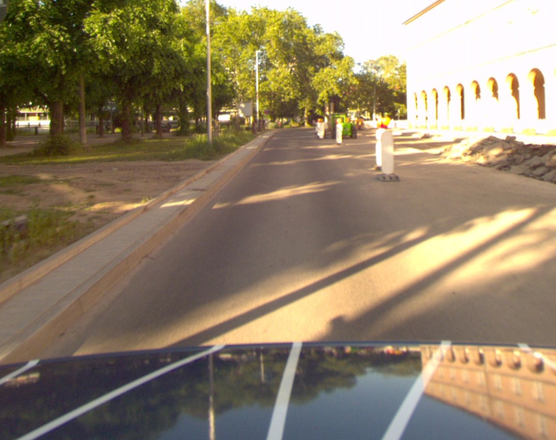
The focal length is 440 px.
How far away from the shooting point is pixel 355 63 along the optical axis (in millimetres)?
64670

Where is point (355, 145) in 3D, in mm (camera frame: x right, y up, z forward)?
(4570, 4297, 25125)

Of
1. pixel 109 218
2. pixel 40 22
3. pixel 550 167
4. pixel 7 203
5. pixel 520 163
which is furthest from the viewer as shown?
pixel 40 22

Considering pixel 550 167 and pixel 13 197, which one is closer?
pixel 13 197

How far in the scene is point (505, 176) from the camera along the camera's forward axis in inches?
466

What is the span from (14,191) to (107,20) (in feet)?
27.2

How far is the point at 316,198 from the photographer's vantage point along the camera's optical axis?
9.22m

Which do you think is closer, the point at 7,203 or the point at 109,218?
the point at 109,218

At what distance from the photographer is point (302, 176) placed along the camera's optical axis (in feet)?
41.1

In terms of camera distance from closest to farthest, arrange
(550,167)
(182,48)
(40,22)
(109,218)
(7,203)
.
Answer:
(109,218)
(7,203)
(550,167)
(40,22)
(182,48)

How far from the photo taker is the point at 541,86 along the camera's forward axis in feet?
106

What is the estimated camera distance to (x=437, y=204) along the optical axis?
8.18 meters

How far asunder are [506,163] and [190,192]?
9630mm

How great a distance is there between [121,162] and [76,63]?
4.48 meters

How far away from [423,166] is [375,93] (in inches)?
2306

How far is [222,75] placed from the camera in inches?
1653

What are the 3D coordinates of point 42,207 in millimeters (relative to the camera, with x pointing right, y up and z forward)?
(-4256, 277, 8332)

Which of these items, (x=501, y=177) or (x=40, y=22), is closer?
(x=501, y=177)

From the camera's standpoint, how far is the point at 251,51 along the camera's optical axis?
5969 centimetres

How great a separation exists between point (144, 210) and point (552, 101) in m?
28.2

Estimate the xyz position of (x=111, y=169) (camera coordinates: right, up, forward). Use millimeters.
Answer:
(-5152, 1613, 13891)

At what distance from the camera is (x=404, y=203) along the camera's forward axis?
841 centimetres

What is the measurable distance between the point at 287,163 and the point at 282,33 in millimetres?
53184
